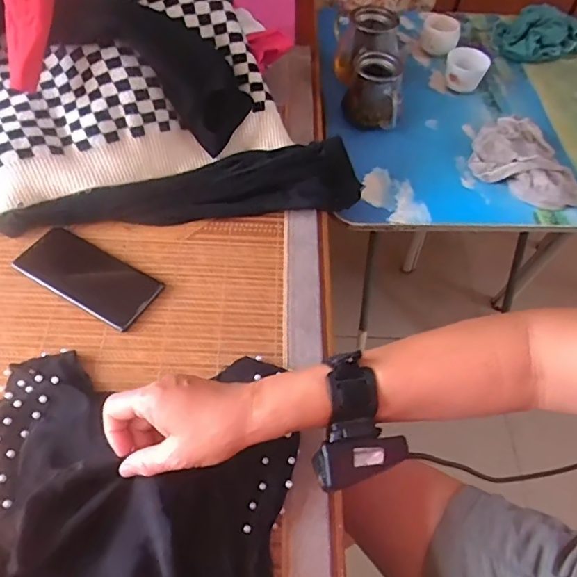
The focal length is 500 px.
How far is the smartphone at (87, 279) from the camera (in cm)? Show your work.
Edge pixels: (31, 244), (144, 310)
Actual size parallel to the image plane ≈ 14.6 cm
Size in the image = √((144 − 31)² + (310 − 244)²) = 131 px
Depth = focal length × actual size ÷ size in the image = 500 × 14.6 ÷ 131 = 55.7 cm
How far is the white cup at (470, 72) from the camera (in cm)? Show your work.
Edge pixels: (467, 46), (467, 93)
Actual size parallel to the image plane ≈ 8.1 cm
Size in the image = 93 − 46 = 47 px
Depth = focal length × actual size ÷ size in the image = 500 × 8.1 ÷ 47 = 86.2 cm
